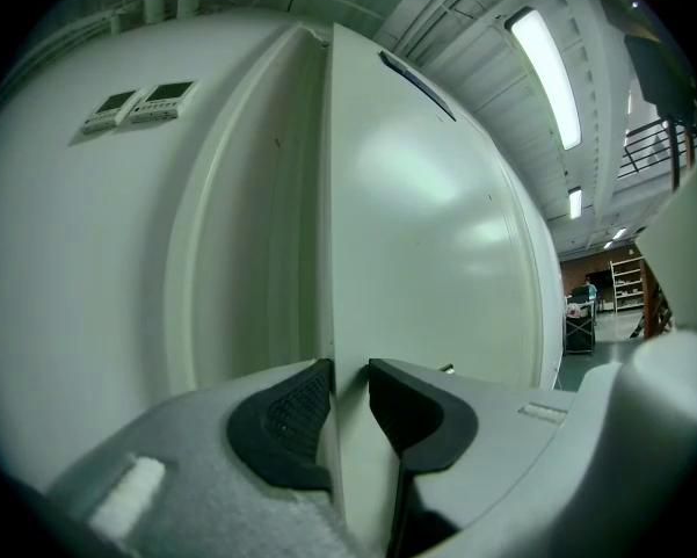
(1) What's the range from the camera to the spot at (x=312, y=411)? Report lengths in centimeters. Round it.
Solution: The camera is 9 centimeters from the spot at (x=312, y=411).
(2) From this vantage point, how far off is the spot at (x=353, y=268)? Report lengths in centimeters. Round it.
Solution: Maybe 12 centimeters.
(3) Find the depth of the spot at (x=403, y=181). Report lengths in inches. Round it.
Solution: It's roughly 6 inches from the lens.
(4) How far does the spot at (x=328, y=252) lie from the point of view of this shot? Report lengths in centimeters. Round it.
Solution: The camera is 12 centimeters from the spot at (x=328, y=252).
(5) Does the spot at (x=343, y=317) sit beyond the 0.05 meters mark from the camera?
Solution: yes
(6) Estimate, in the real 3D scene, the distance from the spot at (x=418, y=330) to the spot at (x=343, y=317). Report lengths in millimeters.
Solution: Just about 70 millimeters.
